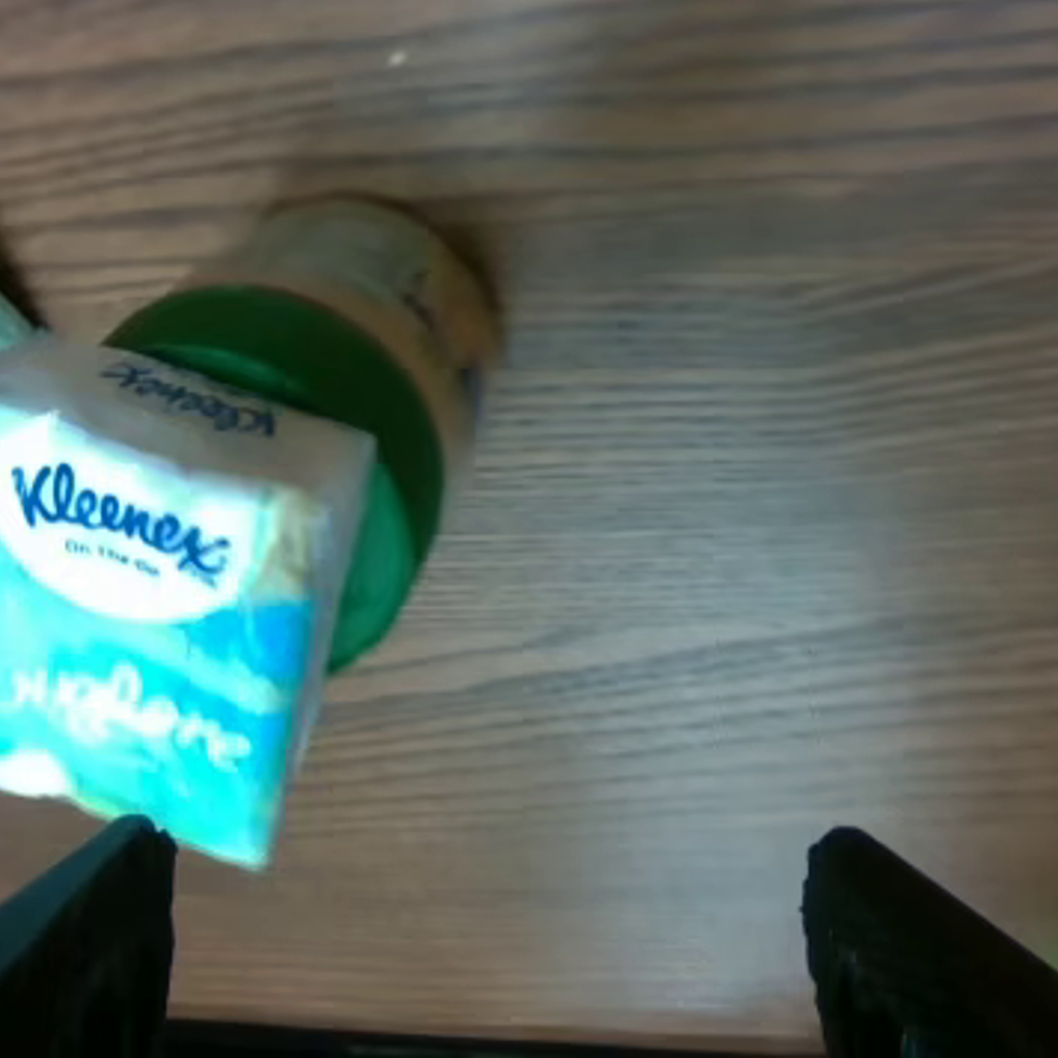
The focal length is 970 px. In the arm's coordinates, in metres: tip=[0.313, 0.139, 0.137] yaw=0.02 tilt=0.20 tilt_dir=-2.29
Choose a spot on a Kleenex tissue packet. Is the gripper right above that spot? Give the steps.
Kleenex tissue packet: at (156, 497)
Going straight down, the gripper lands at: (605, 327)
Gap right in the image ≈ -0.051 m
Gap up in the image ≈ 0.017 m, after correcting for the viewing angle (in raw pixels, the point is below the landing spot)
Image right, in the arm's axes = (cos(yaw), sin(yaw)) = (cos(0.02), sin(0.02)) = (1.000, 0.020)
Image up, in the arm's axes = (-sin(yaw), cos(yaw)) = (-0.020, 1.000)
Move = gap right × image right + gap up × image up = -0.051 × (1.000, 0.020) + 0.017 × (-0.020, 1.000) = (-0.051, 0.016) m
Target = tip + move = (0.313, 0.139) + (-0.051, 0.016) = (0.262, 0.155) m
Length of the move = √((-0.051)² + 0.016²) = 0.053 m
Lined up (within 0.02 m)? 0.053 ≥ 0.02, so no
